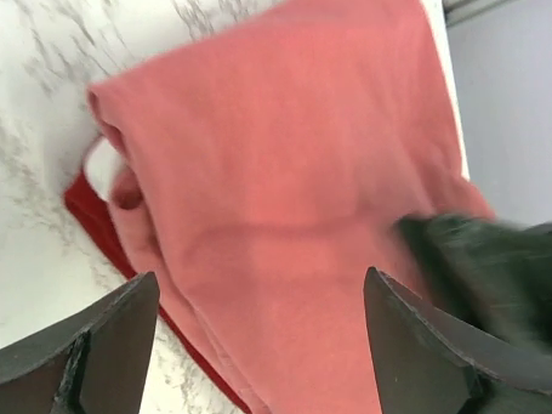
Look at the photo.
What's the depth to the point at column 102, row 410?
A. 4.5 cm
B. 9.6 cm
B
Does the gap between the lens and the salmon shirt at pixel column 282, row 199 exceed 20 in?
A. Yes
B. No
B
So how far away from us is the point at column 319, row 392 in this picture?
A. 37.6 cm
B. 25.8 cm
B
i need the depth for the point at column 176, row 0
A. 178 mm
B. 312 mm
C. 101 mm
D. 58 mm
B
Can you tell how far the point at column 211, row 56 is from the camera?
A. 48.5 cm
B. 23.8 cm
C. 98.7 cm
B
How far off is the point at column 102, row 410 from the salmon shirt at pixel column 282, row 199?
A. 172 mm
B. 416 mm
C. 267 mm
A
